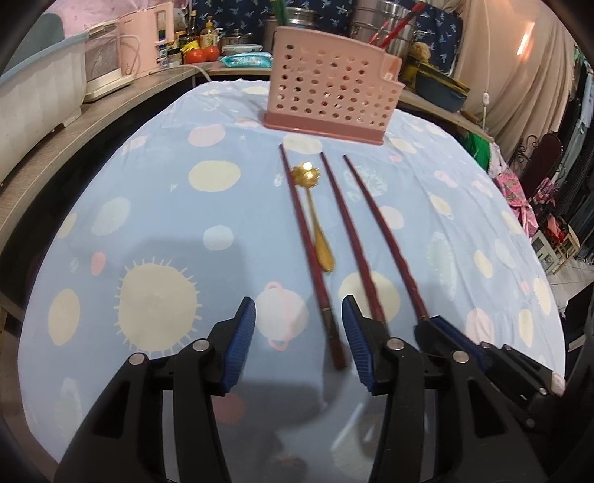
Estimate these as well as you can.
Does the gold flower-headed spoon seen at 316,219 or point 257,122 sit farther from the camera?
=> point 257,122
Compute the depth of the pink perforated utensil basket seen at 330,100 in camera coordinates. (Unit: mm) Digits only.
=> 256
If you measured straight from the pink perforated utensil basket seen at 330,100 to the gold flower-headed spoon seen at 316,219 with a ruler, what would you get? (Unit: mm) Digits only.
=> 181
What's the depth of point 364,388 in this frame? (Unit: mm) Digits only.
=> 112
Who is nearer to the camera, point 313,342 or point 279,136?
=> point 313,342
